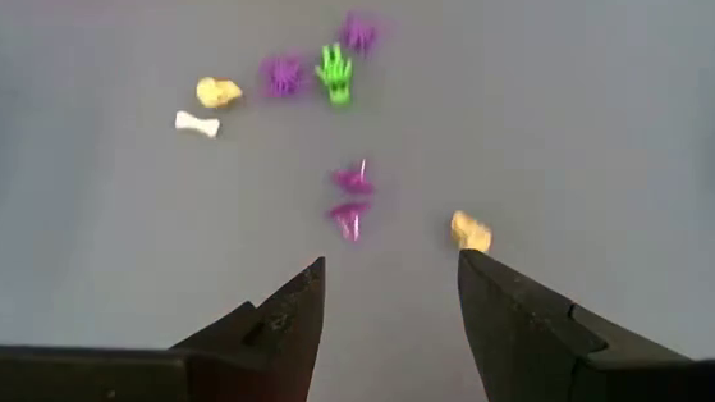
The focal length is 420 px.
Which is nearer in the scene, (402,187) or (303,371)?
(303,371)

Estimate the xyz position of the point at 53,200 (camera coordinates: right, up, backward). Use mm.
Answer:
(-173, 0, -226)

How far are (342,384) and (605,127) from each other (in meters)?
0.20

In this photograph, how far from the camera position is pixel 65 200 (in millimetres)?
226

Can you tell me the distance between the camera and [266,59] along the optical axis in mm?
245

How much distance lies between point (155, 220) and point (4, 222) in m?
0.09

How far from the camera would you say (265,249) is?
0.726 feet

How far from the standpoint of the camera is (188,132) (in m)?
0.23

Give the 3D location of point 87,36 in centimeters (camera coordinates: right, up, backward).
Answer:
(-16.8, 10.2, -24.8)

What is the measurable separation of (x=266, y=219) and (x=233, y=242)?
22 millimetres

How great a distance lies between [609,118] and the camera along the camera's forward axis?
0.24 meters

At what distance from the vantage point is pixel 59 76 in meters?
0.24

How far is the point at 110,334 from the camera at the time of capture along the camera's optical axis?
21.2 centimetres

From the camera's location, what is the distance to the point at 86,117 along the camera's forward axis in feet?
0.78

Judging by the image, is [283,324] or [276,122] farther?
[276,122]

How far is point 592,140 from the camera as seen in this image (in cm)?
23.5

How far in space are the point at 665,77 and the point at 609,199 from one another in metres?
0.08

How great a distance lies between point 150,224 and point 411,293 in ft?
0.48

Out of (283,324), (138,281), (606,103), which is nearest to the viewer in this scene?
(283,324)

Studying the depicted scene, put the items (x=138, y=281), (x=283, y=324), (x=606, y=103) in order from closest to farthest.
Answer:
(x=283, y=324), (x=138, y=281), (x=606, y=103)

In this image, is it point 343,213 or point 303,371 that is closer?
point 303,371

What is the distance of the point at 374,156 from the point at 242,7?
12.7 centimetres

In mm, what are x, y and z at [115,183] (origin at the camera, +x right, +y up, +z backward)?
(-137, 10, -229)
